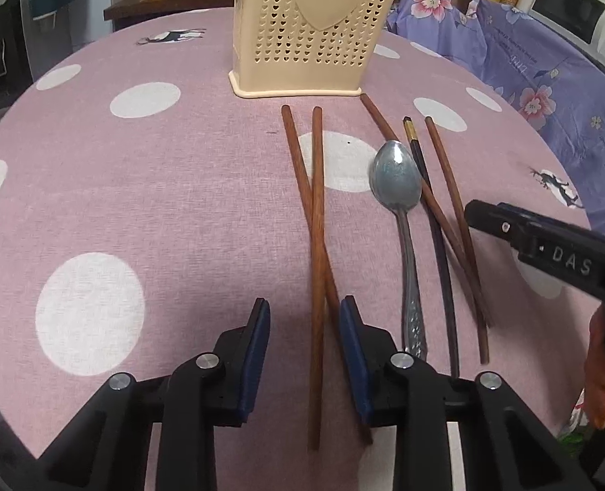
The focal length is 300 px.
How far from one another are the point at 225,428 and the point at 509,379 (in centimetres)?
16.0

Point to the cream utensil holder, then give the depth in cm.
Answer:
(310, 26), 19.9 cm

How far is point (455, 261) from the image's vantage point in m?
0.178

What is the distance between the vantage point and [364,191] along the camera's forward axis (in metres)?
0.199

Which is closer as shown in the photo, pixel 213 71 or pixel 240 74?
pixel 240 74

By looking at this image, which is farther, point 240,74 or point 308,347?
point 240,74

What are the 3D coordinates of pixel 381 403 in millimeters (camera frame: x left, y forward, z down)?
(-19, 65, 40)

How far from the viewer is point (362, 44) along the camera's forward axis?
0.746 ft

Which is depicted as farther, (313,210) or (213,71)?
(213,71)

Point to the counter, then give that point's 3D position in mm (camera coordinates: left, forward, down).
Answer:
(135, 195), at (106, 165, -30)

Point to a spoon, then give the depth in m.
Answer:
(397, 186), 0.188 m

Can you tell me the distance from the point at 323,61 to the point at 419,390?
26.7 cm

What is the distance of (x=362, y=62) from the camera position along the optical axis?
246mm

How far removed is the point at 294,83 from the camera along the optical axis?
0.247 m

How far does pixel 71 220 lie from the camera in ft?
0.479

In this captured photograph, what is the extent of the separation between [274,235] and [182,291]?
60 millimetres

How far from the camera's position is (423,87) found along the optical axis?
0.340 meters

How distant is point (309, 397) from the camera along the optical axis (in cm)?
12.1

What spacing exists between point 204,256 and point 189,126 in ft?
0.396

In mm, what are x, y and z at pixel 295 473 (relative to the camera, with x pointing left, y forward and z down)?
(3, 100, 98)
